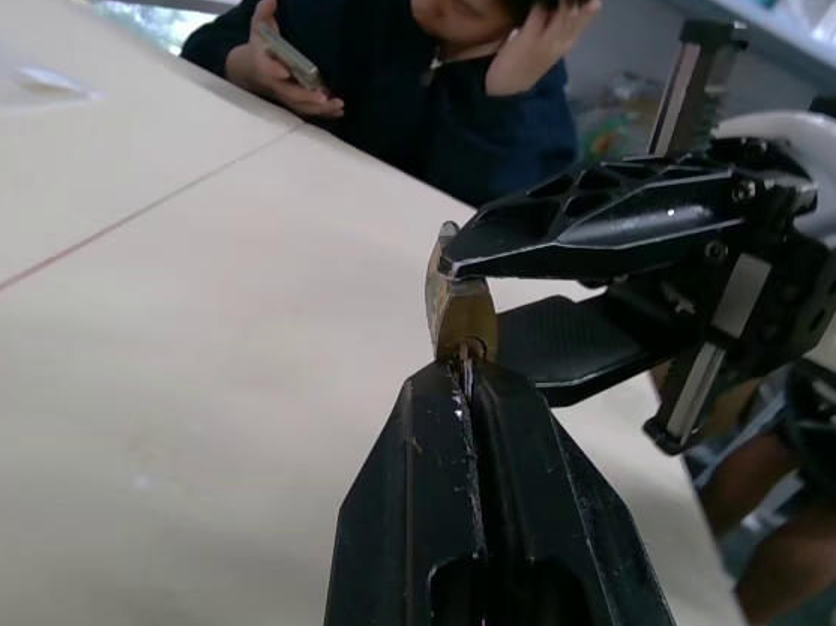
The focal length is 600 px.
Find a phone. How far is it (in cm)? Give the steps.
Pixel: (290, 57)
Endpoints: (261, 28), (323, 91)
Apparent span = √((323 - 261)² + (91 - 28)²) = 88 px
True span ≈ 8.2 cm
Distance = focal length · true span / apparent span = 600 · 8.2 / 88 = 55.9 cm
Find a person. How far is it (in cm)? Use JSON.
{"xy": [451, 72], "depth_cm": 61.6}
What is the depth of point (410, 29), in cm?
60.2
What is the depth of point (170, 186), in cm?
37.3
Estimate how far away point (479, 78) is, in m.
0.604
